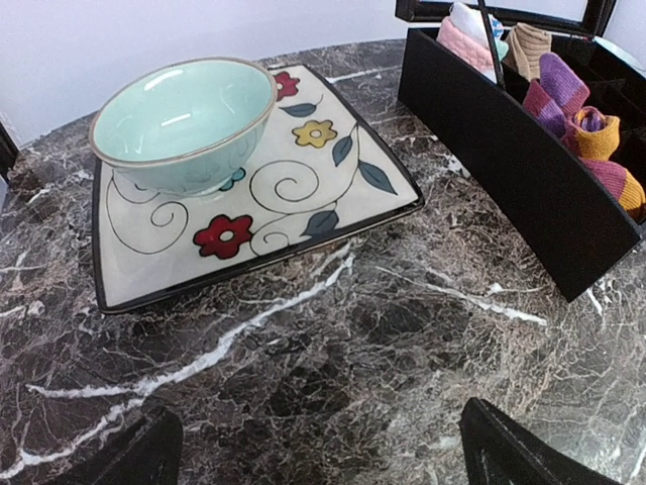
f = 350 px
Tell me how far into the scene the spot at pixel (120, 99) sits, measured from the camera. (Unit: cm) The distance from the camera to the spot at pixel (120, 99) comes out to 19.9 centimetres.
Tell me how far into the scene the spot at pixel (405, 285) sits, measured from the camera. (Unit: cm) The distance from the camera to the spot at pixel (405, 285) comes out to 19.8 centimetres.
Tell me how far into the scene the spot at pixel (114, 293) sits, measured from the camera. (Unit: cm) The distance from the camera to the spot at pixel (114, 293) comes out to 17.3 centimetres.
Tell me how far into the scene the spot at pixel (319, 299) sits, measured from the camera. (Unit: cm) The distance from the camera to the spot at pixel (319, 299) comes out to 19.3 centimetres.
